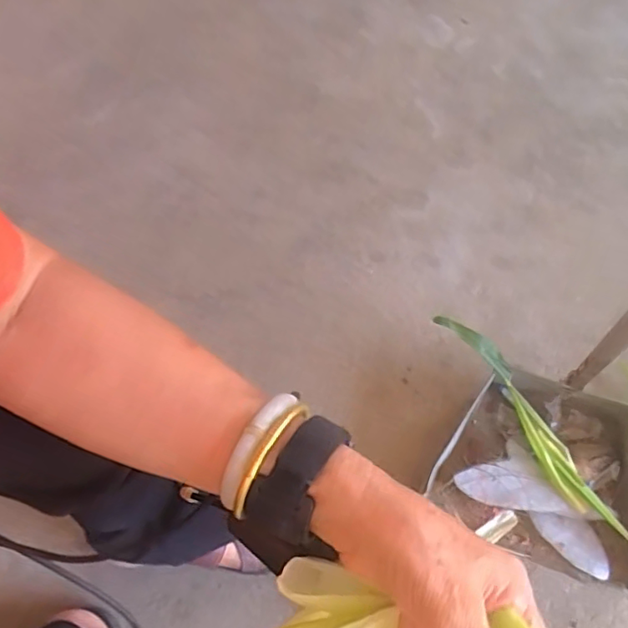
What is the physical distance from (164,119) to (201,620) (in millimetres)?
886

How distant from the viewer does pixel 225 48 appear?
122.3cm

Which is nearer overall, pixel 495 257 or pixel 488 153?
pixel 495 257

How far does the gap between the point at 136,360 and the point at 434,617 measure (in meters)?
0.19

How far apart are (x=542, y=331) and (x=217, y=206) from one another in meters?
0.61

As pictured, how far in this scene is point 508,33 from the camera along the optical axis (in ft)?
3.99

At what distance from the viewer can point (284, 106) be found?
1157mm

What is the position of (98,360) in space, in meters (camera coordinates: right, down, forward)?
(-0.100, 0.025, 0.293)

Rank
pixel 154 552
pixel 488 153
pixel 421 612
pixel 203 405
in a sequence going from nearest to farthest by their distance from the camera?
pixel 421 612 → pixel 203 405 → pixel 154 552 → pixel 488 153

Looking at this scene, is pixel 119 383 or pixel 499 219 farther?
pixel 499 219

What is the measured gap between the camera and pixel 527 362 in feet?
2.75

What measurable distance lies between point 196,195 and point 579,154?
2.393 ft

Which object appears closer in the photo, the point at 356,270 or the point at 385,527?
the point at 385,527

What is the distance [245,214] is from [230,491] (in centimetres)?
79.3

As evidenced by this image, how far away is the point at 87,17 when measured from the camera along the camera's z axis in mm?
1321

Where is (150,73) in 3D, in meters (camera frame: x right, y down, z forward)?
(-0.298, -0.462, 1.210)

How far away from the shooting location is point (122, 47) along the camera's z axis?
1263 mm

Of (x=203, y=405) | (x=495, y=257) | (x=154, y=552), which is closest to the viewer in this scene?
(x=203, y=405)

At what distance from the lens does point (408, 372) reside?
86.4cm

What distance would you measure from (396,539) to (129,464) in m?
0.15

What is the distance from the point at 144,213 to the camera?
1.09 m

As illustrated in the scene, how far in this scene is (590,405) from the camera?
29.56 inches

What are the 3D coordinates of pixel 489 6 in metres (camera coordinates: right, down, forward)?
(0.405, -0.681, 1.236)
